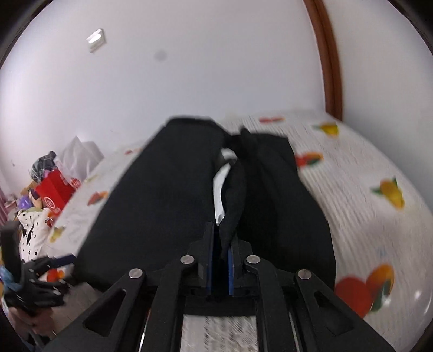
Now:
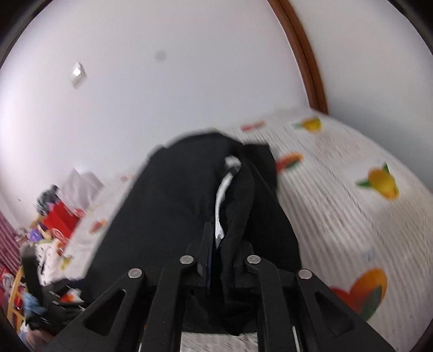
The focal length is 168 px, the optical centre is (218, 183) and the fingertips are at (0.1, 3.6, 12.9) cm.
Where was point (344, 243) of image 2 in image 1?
[361, 239]
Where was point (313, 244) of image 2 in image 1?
[335, 235]
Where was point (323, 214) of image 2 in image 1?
[343, 210]
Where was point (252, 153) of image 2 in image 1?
[272, 144]
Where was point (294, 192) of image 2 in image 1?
[316, 187]
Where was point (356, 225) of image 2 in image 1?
[370, 225]
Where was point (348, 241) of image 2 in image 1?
[364, 237]
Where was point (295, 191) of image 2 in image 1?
[317, 186]
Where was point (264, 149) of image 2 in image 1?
[284, 142]
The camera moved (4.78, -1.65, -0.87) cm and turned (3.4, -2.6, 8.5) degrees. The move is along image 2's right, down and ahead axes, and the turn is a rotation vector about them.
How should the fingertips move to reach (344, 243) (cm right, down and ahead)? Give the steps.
In image 1: (361, 239)
Lens distortion: too large to triangulate
Depth ≈ 12.9 cm
Right of the camera ≈ 13.1 cm
Down from the camera ≈ 6.2 cm
Offset = (right, down, depth) - fingertips = (13.1, 6.2, 12.9) - (0.1, 3.6, 12.9) = (13.0, 2.6, 0.0) cm
Between the fingers? no
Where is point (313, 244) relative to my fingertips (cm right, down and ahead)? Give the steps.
In image 1: (335, 235)
Lens distortion: too large to triangulate
Depth ≈ 14.9 cm
Right of the camera ≈ 10.1 cm
Down from the camera ≈ 6.4 cm
Offset = (right, down, depth) - fingertips = (10.1, 6.4, 14.9) - (0.1, 3.6, 12.9) = (10.0, 2.8, 2.0) cm
Between the fingers? no
